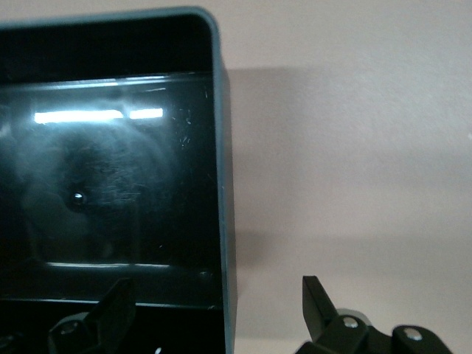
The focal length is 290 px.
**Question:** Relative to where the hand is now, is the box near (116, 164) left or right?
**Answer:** left

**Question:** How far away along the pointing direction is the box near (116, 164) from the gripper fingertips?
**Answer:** 0.108 m

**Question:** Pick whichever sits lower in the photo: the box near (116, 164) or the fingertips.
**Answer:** the fingertips

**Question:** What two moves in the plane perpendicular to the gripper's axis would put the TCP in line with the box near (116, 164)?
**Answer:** left by 0.100 m, up by 0.061 m

